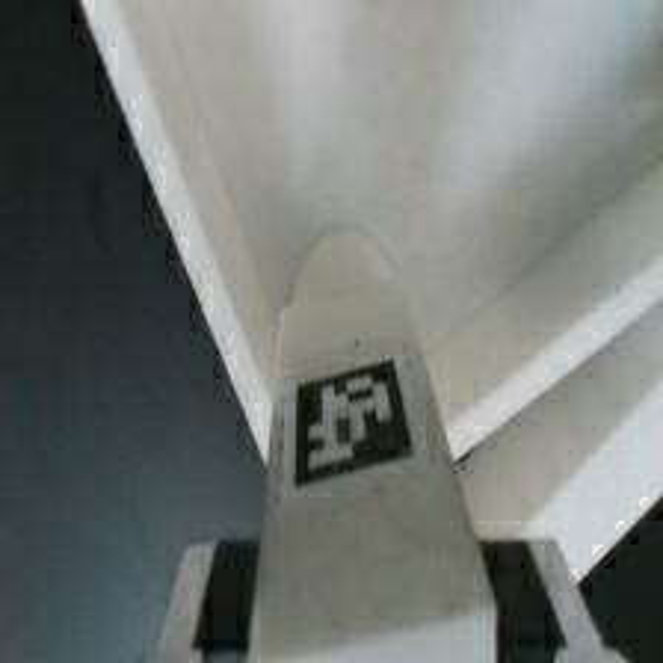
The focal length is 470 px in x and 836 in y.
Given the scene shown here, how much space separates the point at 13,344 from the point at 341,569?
132mm

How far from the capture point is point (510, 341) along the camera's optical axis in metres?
0.129

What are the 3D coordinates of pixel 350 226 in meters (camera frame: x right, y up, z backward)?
(0.004, 0.017, -0.139)

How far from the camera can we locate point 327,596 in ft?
0.201

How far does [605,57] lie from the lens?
0.131m

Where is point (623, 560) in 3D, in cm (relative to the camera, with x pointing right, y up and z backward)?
(10.7, -4.9, -17.4)

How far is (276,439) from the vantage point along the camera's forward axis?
7.2 cm

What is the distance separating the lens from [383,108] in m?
0.132

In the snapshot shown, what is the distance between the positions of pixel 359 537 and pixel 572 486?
0.091 m

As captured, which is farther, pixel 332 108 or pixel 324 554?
pixel 332 108

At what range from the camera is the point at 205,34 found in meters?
0.125

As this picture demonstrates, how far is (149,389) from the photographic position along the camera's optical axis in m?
0.152

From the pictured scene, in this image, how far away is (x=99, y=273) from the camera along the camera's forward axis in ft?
0.468

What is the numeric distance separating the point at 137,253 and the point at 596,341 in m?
0.129

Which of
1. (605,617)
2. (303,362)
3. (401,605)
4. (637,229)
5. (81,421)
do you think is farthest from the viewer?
(605,617)

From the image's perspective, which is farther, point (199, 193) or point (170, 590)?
point (170, 590)

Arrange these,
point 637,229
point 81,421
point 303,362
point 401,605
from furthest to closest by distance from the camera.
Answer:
point 81,421 → point 637,229 → point 303,362 → point 401,605

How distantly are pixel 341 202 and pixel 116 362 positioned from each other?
0.254 ft

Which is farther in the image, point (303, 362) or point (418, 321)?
point (418, 321)

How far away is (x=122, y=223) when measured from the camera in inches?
5.48

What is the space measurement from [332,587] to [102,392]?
117mm

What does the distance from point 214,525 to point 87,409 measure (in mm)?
47

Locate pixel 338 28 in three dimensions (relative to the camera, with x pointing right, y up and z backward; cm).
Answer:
(0.1, 4.5, -12.6)
